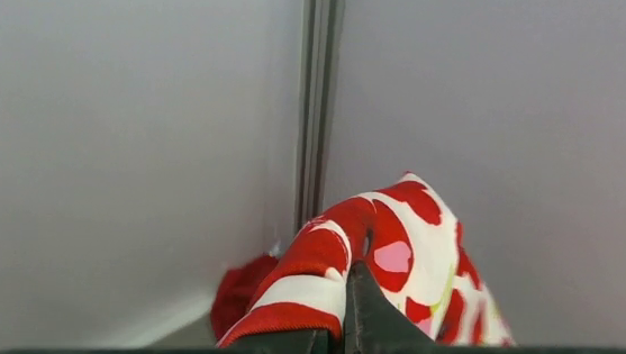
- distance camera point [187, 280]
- Approximately 661 mm
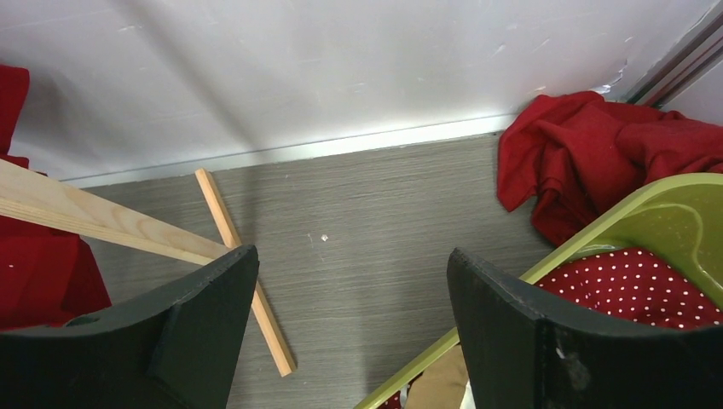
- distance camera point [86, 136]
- Approximately 430 mm
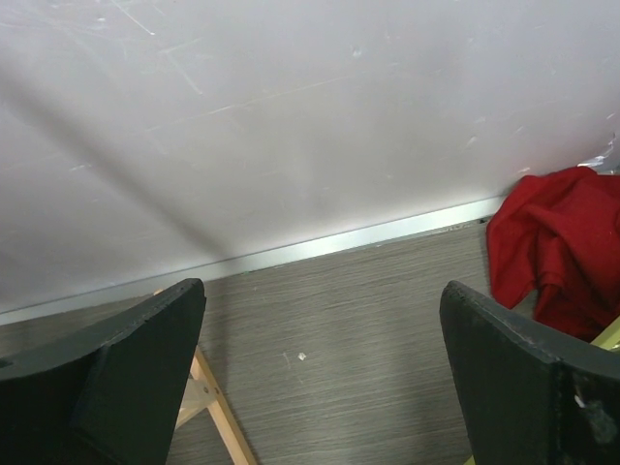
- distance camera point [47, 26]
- Approximately 221 mm
